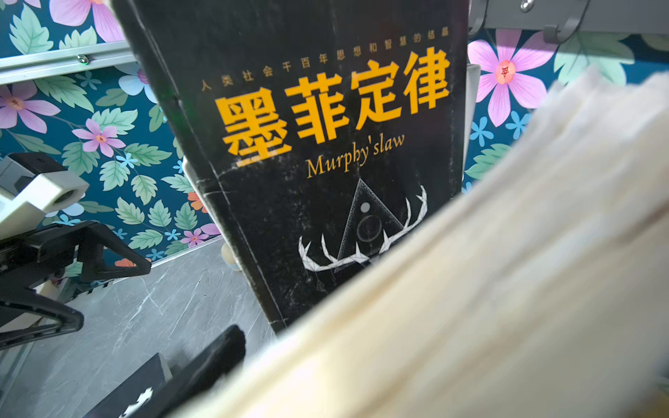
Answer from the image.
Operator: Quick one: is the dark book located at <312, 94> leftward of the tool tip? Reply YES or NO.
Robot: YES
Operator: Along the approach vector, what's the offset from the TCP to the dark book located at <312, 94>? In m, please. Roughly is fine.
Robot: 0.06 metres more.
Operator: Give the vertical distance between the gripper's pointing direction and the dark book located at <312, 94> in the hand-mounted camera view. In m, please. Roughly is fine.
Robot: About 0.08 metres up.
